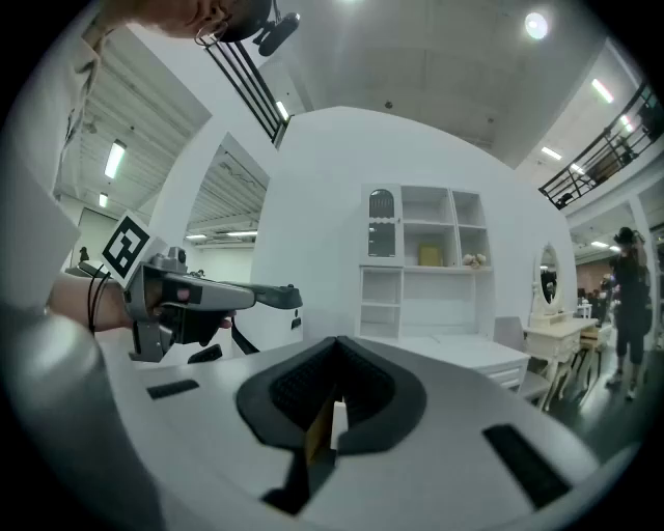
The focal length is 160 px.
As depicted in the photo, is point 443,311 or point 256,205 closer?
point 443,311

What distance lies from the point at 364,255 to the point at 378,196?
1.470 ft

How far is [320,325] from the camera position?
4.097 feet

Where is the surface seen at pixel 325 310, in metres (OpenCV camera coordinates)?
(-0.087, 0.390, 1.261)

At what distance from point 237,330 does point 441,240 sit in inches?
59.27

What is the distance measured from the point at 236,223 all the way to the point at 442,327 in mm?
4251

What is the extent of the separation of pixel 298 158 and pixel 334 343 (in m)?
2.097

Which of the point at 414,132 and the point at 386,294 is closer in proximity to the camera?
the point at 386,294

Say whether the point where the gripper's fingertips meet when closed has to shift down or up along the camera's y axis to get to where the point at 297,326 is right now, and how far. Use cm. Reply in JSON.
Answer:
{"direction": "down", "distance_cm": 35.1}

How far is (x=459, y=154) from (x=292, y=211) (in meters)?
1.887

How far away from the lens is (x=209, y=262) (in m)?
4.834

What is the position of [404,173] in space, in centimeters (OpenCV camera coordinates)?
(64.1, -84.4, 128.9)

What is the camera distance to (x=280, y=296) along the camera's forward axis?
2.813 feet

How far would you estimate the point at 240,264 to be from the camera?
4.343 metres

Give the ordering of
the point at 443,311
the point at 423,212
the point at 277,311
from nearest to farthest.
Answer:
1. the point at 277,311
2. the point at 443,311
3. the point at 423,212

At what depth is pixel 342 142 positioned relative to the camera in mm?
1537

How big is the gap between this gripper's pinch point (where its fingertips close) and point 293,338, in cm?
91.8

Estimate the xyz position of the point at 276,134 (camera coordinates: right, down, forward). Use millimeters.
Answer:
(-881, -1921, 1859)

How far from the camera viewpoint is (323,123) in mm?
1703

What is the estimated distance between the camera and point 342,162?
1.477 metres

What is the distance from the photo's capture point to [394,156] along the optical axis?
1.349 m

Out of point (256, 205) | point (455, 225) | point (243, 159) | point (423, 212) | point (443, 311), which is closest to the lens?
point (455, 225)

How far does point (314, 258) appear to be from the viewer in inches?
53.71

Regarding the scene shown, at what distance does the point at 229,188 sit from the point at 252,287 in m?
2.426

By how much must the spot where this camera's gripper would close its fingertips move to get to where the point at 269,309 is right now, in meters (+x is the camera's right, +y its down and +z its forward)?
(-0.348, 0.193, 0.675)

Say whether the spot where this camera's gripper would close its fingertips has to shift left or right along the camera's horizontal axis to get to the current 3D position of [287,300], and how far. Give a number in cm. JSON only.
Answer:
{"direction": "left", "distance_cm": 27.3}

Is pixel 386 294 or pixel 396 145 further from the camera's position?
pixel 396 145
